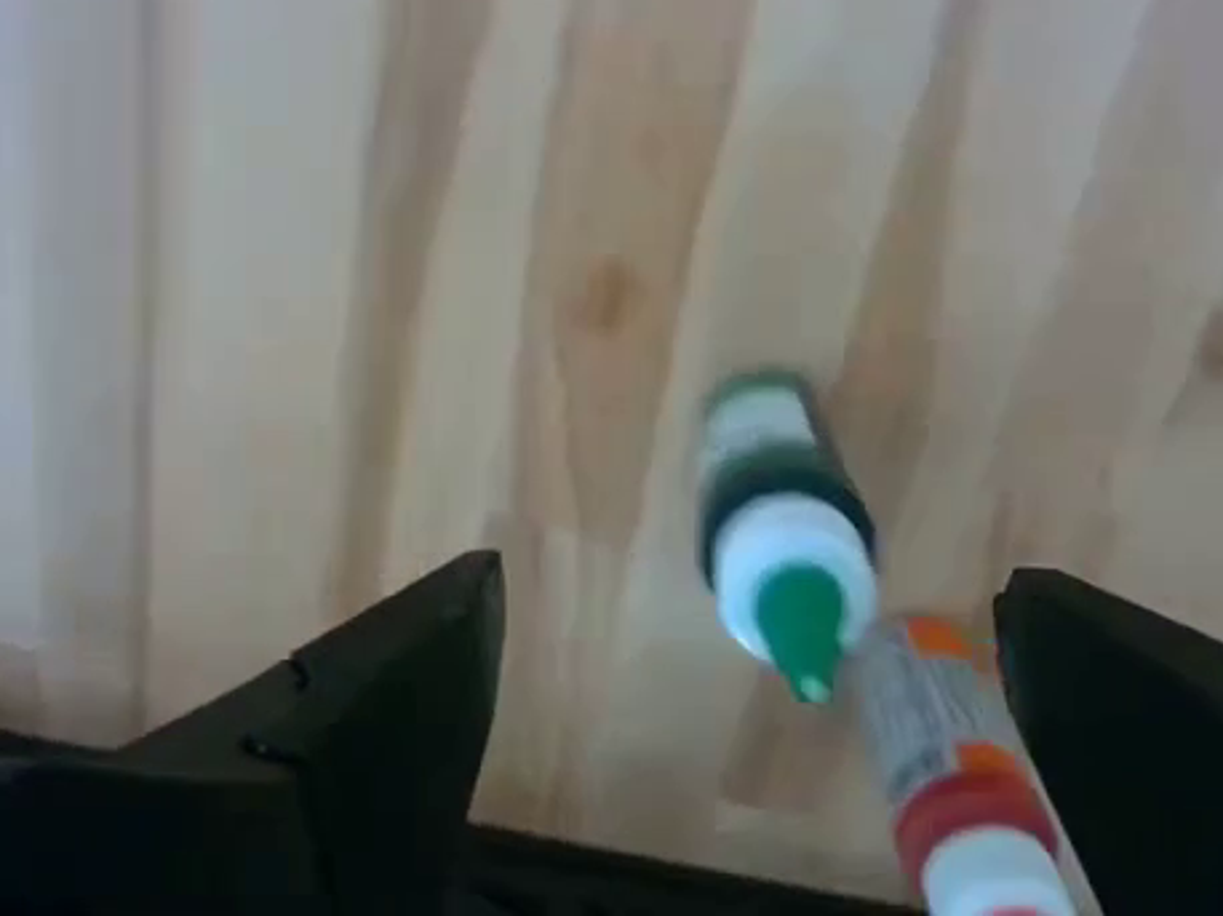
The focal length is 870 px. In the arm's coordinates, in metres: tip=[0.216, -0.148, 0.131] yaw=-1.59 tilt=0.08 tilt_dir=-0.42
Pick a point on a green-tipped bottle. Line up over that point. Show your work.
Green-tipped bottle: pixel (773, 532)
Where the gripper would land: (718, 436)
Error right in the picture ~ 0.006 m
Error up in the picture ~ -0.006 m
Picture right, in the arm's axes = (cos(yaw), sin(yaw)) = (cos(-1.59), sin(-1.59)) = (-0.019, -1.000)
Picture up, in the arm's axes = (-sin(yaw), cos(yaw)) = (1.000, -0.019)
Move = error right * picture right + error up * picture up = 0.006 * (-0.019, -1.000) + (-0.006) * (1.000, -0.019) = (-0.006, -0.006) m
Target = tip + move = (0.216, -0.148) + (-0.006, -0.006) = (0.210, -0.154) m
Distance to move = sqrt((-0.006)**2 + (-0.006)**2) = 0.008 m
Lined up already (within 0.02 m)? 0.008 < 0.02, so yes
